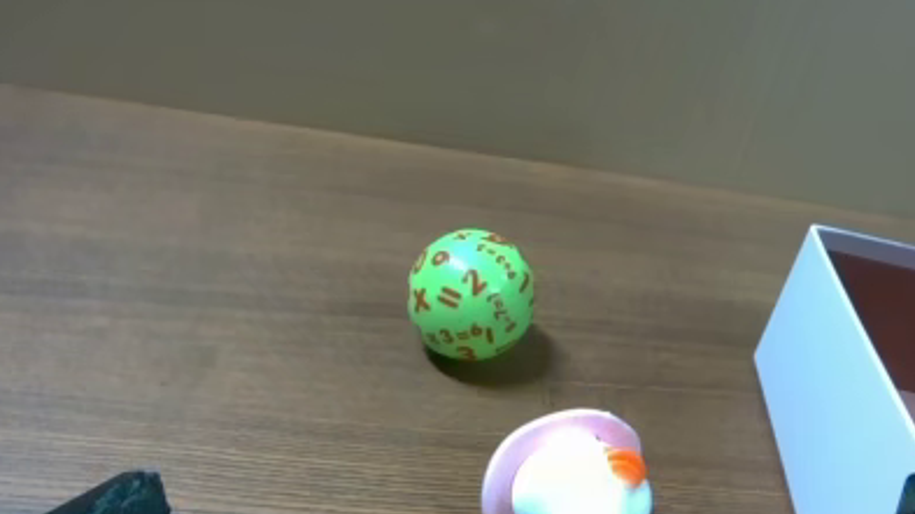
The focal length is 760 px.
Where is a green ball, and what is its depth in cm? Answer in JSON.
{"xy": [469, 275], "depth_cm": 35.3}
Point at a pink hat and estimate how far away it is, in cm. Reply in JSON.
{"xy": [597, 424], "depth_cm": 29.5}
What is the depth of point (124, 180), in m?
0.47
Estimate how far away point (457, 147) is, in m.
0.61
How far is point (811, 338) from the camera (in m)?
0.35
